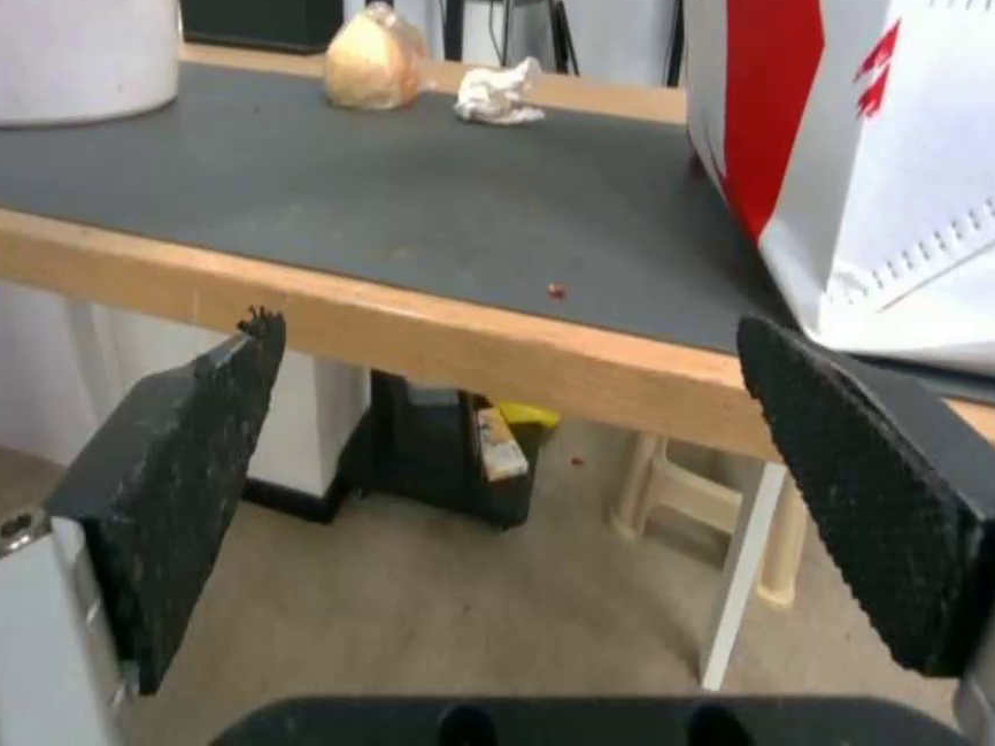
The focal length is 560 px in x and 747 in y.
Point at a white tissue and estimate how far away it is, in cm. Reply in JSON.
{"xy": [490, 94], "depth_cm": 48.4}
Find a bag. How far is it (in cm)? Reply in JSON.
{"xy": [857, 43], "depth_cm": 19.3}
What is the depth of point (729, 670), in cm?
100.9
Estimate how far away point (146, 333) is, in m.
1.165
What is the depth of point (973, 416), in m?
0.191
